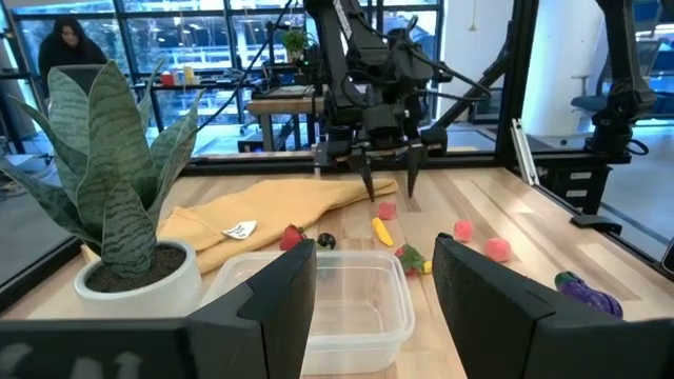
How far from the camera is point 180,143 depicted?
0.27 meters

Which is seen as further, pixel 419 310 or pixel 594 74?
pixel 594 74

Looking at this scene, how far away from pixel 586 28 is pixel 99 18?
5121mm

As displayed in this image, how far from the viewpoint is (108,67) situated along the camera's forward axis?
0.631 feet

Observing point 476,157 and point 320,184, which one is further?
point 476,157

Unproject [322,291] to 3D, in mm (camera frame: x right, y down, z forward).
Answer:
(-19, 107, 375)

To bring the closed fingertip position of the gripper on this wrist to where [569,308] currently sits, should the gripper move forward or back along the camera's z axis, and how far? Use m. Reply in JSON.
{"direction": "back", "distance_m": 0.049}

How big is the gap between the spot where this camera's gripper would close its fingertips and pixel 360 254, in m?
0.24

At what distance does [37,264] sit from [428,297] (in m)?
0.47

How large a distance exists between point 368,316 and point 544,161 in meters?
0.62

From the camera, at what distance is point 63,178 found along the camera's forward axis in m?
0.26

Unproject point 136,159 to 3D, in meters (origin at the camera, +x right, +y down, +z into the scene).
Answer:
(-0.149, -0.025, 0.248)

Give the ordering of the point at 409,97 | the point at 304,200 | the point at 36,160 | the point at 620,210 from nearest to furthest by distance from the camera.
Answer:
the point at 409,97
the point at 304,200
the point at 620,210
the point at 36,160

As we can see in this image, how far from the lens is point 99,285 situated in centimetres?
27.9

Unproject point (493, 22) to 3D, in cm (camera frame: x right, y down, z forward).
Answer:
(172.8, -193.0, 381.9)

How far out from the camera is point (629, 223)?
2371 millimetres

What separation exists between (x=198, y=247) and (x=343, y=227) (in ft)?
0.67

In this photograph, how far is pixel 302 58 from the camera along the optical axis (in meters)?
2.32

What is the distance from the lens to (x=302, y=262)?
86mm

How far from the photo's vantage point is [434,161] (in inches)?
29.84

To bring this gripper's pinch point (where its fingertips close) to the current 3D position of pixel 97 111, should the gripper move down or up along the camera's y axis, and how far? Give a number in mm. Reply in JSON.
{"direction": "up", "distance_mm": 69}

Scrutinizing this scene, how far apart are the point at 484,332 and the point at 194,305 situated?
0.31 meters

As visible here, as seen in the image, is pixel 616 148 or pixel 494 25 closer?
pixel 616 148

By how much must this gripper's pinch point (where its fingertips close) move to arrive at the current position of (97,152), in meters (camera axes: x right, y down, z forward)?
(-0.167, -0.046, 0.109)

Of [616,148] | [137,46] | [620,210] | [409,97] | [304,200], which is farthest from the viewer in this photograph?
[137,46]

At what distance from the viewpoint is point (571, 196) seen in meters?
0.77

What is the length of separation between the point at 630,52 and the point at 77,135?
92.3cm
